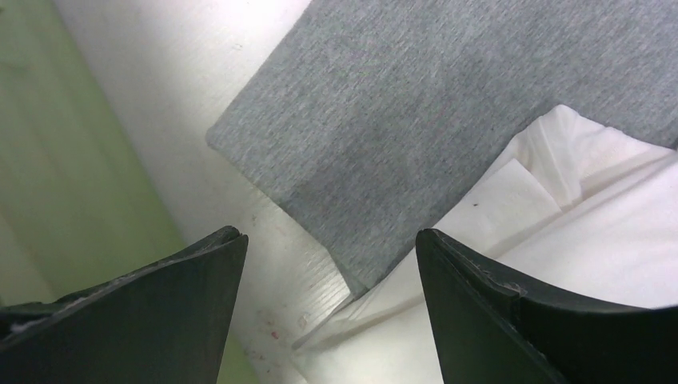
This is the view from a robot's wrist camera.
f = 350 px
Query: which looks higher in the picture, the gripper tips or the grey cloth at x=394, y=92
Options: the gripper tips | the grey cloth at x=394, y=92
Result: the grey cloth at x=394, y=92
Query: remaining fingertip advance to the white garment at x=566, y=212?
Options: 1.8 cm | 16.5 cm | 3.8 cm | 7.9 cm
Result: 1.8 cm
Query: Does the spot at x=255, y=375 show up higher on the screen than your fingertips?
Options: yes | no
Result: no
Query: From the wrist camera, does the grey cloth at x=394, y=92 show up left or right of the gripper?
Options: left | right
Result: right
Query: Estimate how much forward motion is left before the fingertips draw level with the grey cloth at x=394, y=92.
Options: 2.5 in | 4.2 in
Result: 2.5 in
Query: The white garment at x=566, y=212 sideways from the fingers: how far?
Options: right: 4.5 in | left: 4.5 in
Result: right: 4.5 in
